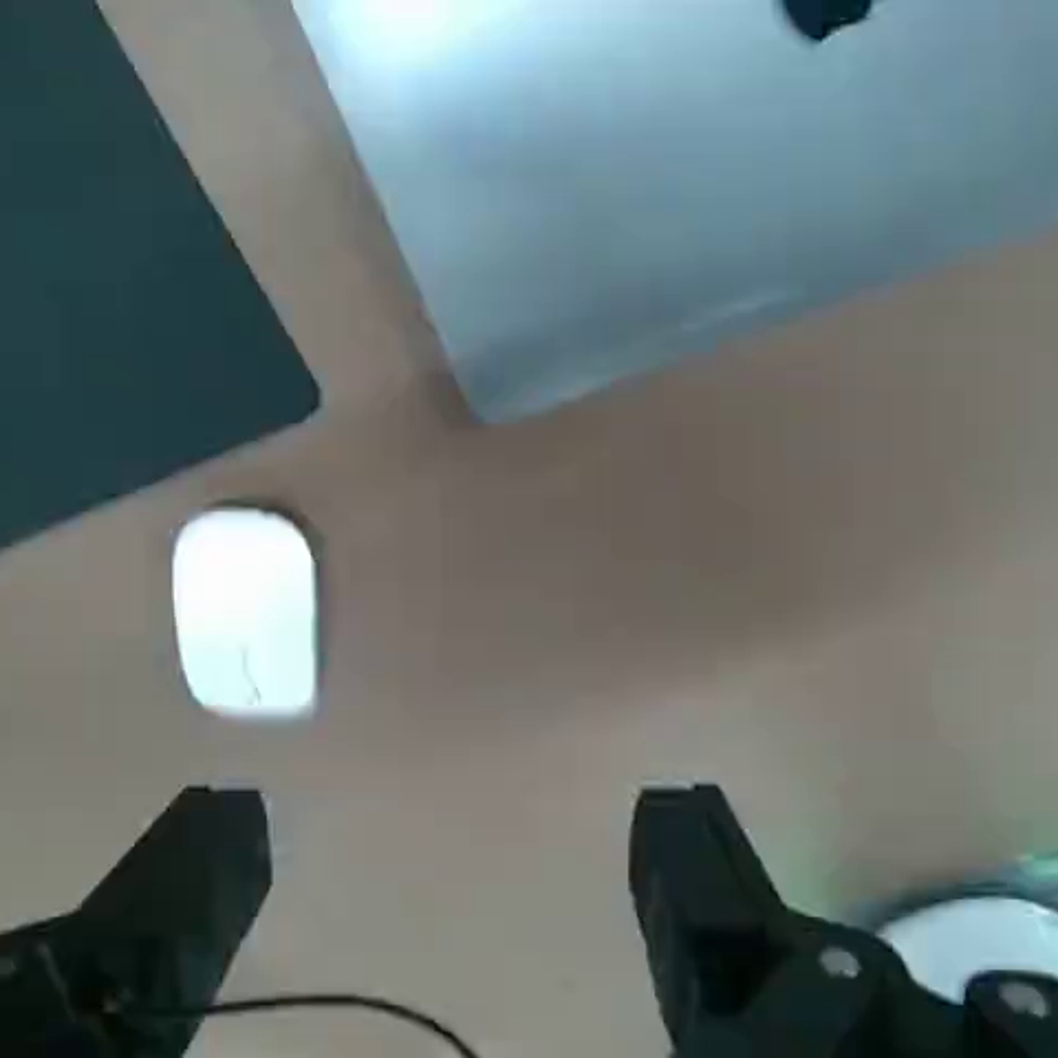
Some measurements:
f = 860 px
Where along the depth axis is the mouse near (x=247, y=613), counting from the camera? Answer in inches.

Roughly 14.5 in

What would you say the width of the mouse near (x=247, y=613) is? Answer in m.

Roughly 0.063 m

